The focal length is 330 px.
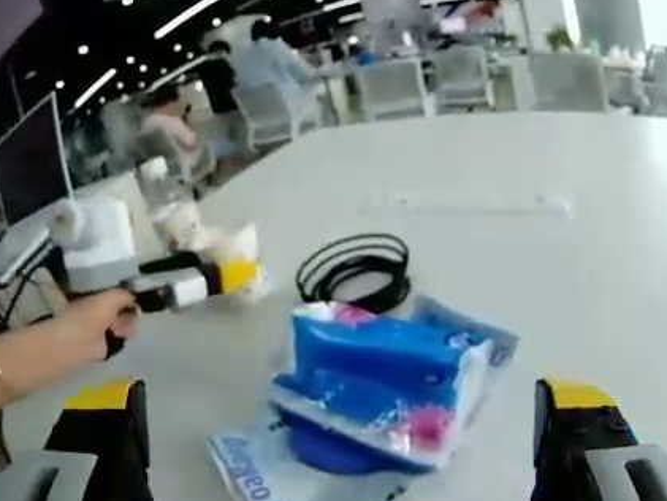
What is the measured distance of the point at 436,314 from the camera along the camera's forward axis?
25.2 centimetres

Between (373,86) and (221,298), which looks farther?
(373,86)

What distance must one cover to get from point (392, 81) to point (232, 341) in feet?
7.543

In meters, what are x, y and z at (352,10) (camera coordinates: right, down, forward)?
(0.299, -3.892, 4.460)

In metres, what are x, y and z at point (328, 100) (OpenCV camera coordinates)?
(-0.054, -1.599, 3.354)

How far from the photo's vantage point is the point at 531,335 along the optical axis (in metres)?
0.230

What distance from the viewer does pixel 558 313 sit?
0.237m

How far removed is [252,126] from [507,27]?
458.8 cm

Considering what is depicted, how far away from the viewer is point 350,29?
14.444 ft

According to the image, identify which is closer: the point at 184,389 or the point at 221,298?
the point at 184,389

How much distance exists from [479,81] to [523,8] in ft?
9.155

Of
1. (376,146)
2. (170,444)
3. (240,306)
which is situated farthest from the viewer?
(376,146)

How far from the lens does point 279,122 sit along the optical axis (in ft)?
7.849

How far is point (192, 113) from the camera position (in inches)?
101.63

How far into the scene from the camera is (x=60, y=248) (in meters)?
0.196

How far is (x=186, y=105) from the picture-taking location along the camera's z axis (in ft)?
8.177

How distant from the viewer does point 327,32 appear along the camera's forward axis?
2898 millimetres

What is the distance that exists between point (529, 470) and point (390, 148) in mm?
685

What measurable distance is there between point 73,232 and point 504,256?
0.390m

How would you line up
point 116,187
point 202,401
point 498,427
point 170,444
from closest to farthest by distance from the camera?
point 498,427 → point 170,444 → point 202,401 → point 116,187

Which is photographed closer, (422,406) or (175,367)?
(422,406)

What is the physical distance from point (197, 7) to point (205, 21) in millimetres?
567

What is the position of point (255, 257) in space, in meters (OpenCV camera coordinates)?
(-0.080, 0.008, 0.340)
